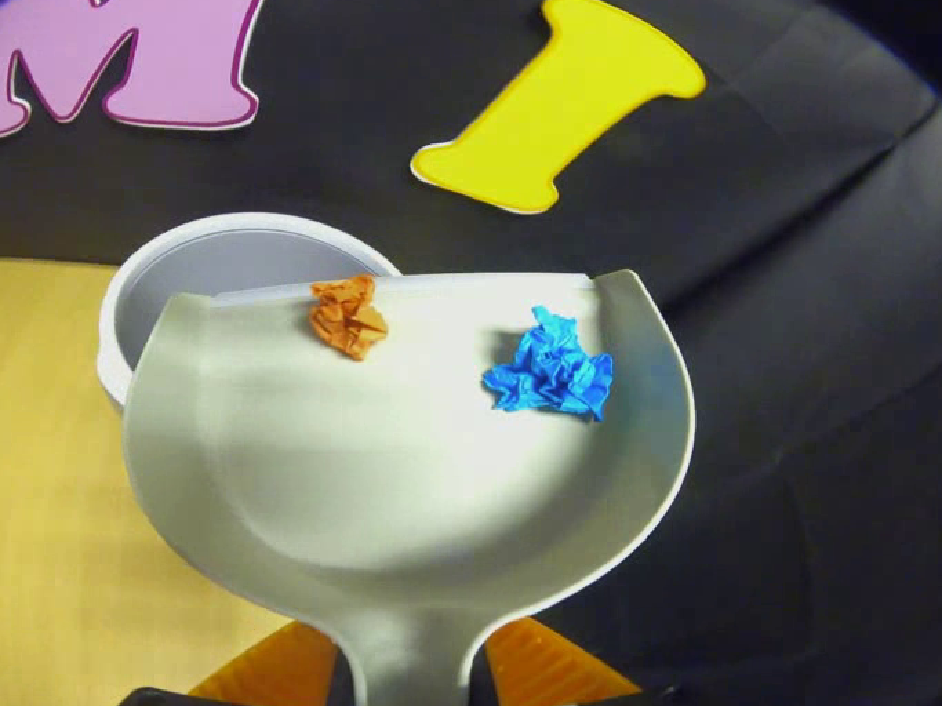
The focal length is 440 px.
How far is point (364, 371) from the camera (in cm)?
17.7
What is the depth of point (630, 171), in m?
0.312
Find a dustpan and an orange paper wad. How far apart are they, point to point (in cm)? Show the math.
Dustpan: at (381, 468), depth: about 16.5 cm
Orange paper wad: at (346, 313), depth: about 17.7 cm
Offset across the image: about 7.2 cm
Depth offset = 17.7 - 16.5 = 1.2 cm
Total distance = sqrt(offset across the image^2 + depth offset^2) = sqrt(7.2^2 + 1.2^2) = 7.3 cm
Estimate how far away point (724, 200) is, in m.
0.315
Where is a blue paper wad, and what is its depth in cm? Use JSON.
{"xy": [550, 368], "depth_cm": 16.7}
